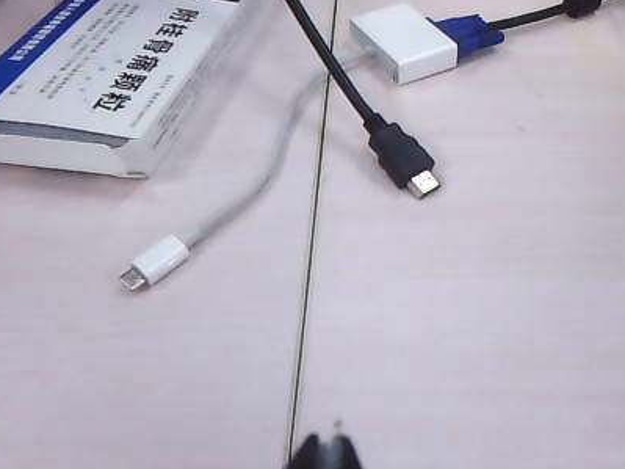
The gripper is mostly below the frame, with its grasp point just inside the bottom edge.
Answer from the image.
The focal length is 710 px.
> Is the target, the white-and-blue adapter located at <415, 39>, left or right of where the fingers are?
Right.
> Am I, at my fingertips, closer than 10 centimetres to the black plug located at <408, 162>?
No.
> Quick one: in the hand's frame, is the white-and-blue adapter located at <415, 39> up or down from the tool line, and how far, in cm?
5.0 centimetres down.
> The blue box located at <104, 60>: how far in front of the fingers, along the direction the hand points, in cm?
About 27.7 centimetres.
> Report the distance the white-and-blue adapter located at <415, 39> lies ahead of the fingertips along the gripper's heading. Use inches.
About 12.6 inches.
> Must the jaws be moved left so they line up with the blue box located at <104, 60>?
Yes.
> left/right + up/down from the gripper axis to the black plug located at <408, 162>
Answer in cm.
1.2 centimetres right, 7.3 centimetres down.
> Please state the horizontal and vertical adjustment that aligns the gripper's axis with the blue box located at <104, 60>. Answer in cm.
14.2 centimetres left, 4.6 centimetres down.
